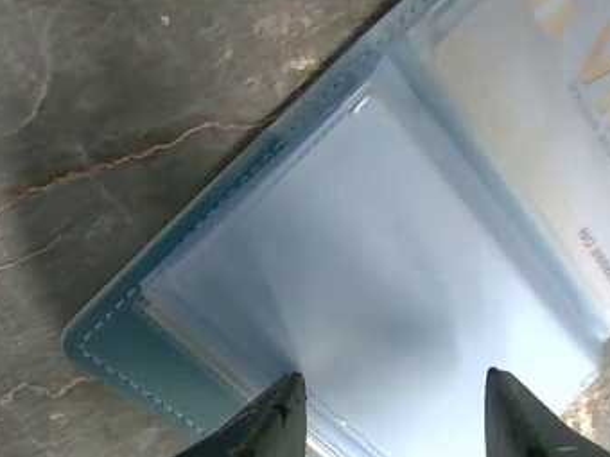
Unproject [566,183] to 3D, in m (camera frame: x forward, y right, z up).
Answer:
(0.154, 0.059, 0.010)

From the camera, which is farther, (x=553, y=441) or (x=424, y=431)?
(x=424, y=431)

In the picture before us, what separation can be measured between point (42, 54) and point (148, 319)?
0.051 meters

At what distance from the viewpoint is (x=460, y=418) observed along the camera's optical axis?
15.9 centimetres

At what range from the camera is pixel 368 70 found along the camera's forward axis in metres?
0.136

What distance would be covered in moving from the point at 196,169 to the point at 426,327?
0.057m

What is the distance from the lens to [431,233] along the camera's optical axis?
14.4cm

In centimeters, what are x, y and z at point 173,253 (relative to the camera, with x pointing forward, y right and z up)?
(13.9, -2.5, -0.5)

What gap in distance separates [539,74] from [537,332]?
0.191ft

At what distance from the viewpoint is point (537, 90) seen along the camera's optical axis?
0.146m

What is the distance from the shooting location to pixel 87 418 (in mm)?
146

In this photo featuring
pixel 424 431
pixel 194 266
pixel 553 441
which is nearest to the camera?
pixel 553 441

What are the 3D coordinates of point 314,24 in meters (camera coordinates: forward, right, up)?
(0.139, 0.002, 0.038)

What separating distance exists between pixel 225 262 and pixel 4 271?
39 mm

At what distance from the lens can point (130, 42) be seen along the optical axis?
0.131 meters

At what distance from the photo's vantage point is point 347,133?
5.29 inches

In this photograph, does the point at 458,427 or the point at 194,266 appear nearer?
the point at 194,266

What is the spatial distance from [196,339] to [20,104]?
0.052 metres

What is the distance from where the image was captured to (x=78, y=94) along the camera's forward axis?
0.428ft

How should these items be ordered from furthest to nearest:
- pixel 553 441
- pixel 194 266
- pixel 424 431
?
pixel 424 431
pixel 194 266
pixel 553 441

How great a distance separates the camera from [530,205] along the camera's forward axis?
15.3 centimetres

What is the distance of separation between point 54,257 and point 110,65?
0.119 ft
